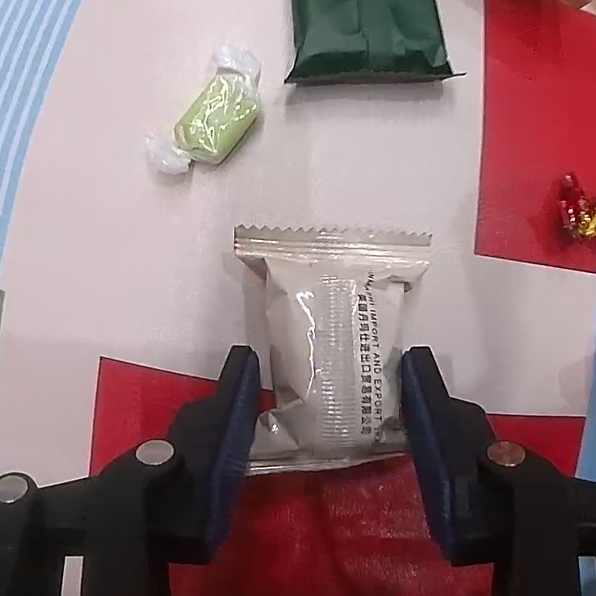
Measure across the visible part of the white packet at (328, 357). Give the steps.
Actual span ~ 5.7 cm
Opposite edges: (325, 467), (332, 230)
Span in pixels = sqrt((332 - 325)**2 + (467 - 230)**2) = 237 px
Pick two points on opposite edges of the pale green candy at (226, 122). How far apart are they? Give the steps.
Actual span ~ 1.7 cm
Opposite edges: (196, 99), (243, 136)
Span in pixels = sqrt((243 - 196)**2 + (136 - 99)**2) = 60 px
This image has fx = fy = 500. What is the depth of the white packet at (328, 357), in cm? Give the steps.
Depth = focal length * actual span / span in pixels = 500 * 5.7 / 237 = 12.0 cm
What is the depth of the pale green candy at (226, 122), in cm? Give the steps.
Depth = focal length * actual span / span in pixels = 500 * 1.7 / 60 = 14.2 cm
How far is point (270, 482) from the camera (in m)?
0.13
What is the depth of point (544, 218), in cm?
14.8
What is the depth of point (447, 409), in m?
0.09
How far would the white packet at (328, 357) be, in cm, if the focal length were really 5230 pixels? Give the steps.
Depth = focal length * actual span / span in pixels = 5230 * 5.7 / 237 = 125.8 cm
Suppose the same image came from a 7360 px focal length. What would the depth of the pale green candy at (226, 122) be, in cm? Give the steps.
Depth = focal length * actual span / span in pixels = 7360 * 1.7 / 60 = 208.5 cm
